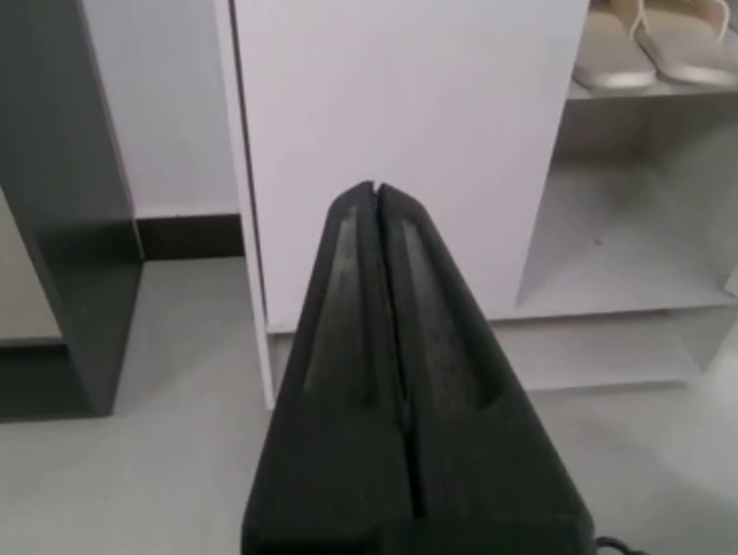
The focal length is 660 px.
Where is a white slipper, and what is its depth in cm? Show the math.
Position in the image: (680, 33)
Edges: (638, 28), (724, 36)
Size in pixels = √((724 - 638)² + (36 - 28)²) = 86 px
Actual size ≈ 7.4 cm
Distance = focal length × actual size / size in pixels = 660 × 7.4 / 86 = 56.8 cm
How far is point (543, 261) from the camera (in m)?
0.656
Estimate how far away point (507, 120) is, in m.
0.469
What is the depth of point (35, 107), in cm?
53.8
